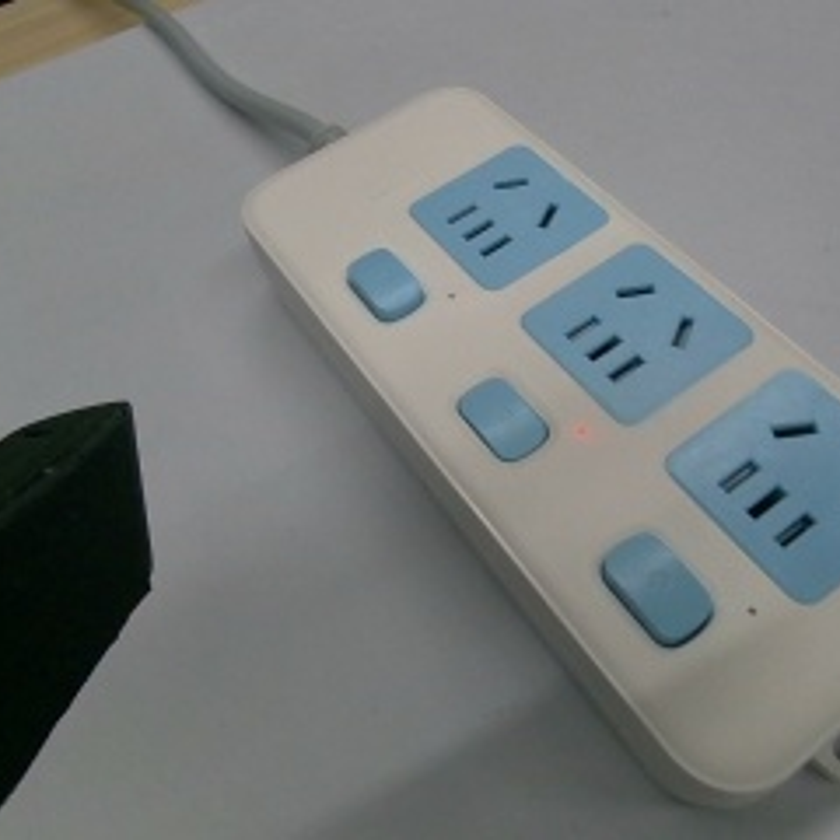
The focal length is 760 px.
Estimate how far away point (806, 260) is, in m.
0.19
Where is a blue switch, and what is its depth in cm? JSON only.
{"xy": [383, 281], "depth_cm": 16.1}
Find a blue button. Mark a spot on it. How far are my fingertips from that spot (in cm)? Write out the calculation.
Where the fingertips would meet: pixel (530, 433), depth ≈ 11.2 cm
Blue button: pixel (649, 579), depth ≈ 12.3 cm
Forward = object depth − fingertip depth = 12.3 − 11.2 = 1.1 cm
Right of the fingertips ≈ 2.0 cm
Down from the fingertips ≈ 2.4 cm
Straight-line distance = √(forward² + right² + down²) = √(1.1² + 2.0² + 2.4²) = 3.3 cm
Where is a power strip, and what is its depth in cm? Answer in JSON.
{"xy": [659, 467], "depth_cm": 13.4}
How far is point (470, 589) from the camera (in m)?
0.16
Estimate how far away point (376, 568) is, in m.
0.16
